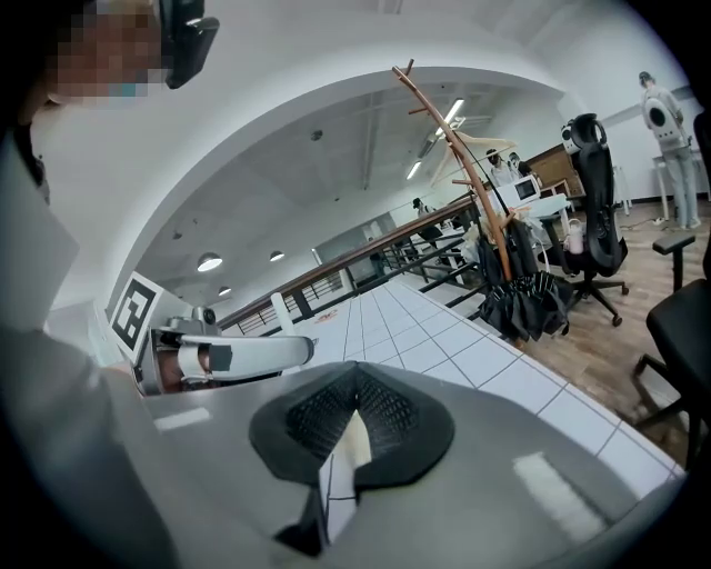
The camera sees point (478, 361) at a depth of 0.181 metres.
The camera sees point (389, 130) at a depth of 3.083 metres.
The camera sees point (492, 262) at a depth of 0.596 metres.
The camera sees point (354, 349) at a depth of 0.374 metres.
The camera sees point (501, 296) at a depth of 0.573 metres.
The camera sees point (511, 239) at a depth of 0.512 metres.
